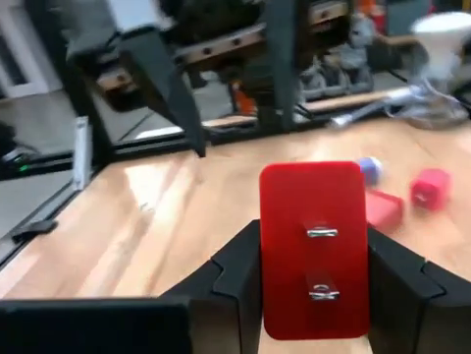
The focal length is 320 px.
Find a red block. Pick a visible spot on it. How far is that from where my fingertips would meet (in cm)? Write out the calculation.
Where the fingertips would meet: at (305, 234), depth ≈ 10.9 cm
Red block: at (432, 183), depth ≈ 35.5 cm
Ahead = object depth - fingertip depth = 35.5 - 10.9 = 24.6 cm
Right of the fingertips ≈ 16.6 cm
Down from the fingertips ≈ -1.5 cm
Total distance = sqrt(ahead^2 + right^2 + down^2) = sqrt(24.6^2 + 16.6^2 + (-1.5)^2) = 29.7 cm
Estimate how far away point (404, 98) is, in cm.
60.0
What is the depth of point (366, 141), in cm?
56.2
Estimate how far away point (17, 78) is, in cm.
450.5
